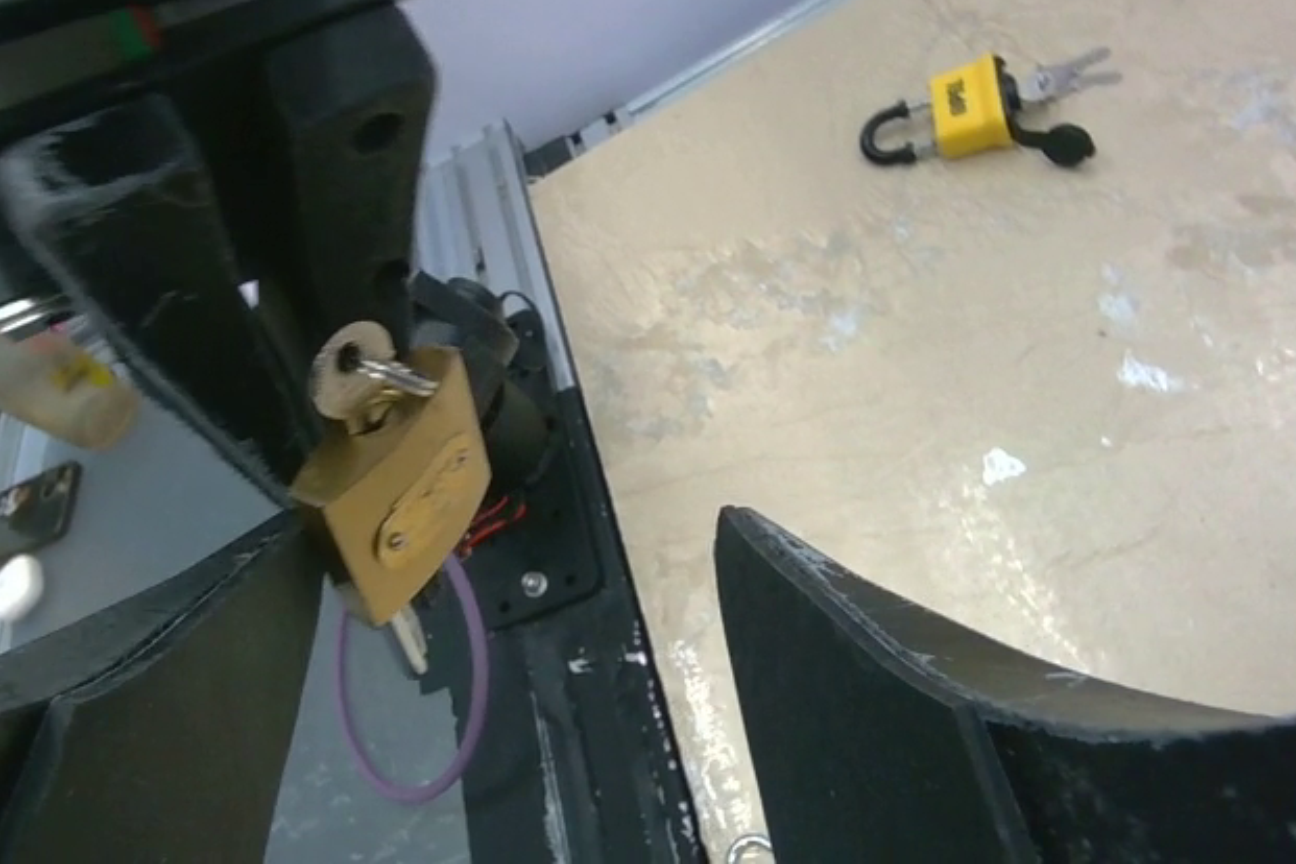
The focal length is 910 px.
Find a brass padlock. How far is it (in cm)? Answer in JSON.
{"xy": [389, 487], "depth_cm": 14.8}
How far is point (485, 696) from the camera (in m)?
0.426
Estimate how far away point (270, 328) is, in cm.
14.3
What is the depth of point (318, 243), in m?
0.132
